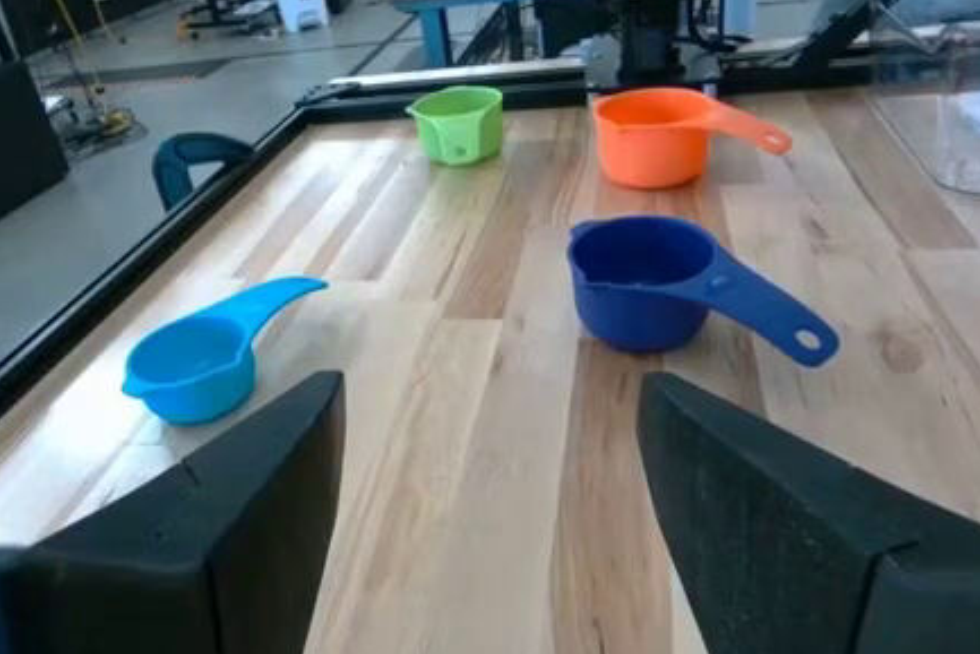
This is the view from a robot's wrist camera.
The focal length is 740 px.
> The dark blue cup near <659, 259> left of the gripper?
no
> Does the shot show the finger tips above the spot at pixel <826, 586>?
yes
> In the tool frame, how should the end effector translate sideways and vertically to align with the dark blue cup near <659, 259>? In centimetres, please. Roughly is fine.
right by 11 cm, then down by 7 cm
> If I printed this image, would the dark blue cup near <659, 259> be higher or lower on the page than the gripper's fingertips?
higher
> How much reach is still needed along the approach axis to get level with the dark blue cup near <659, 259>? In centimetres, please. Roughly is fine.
29 cm
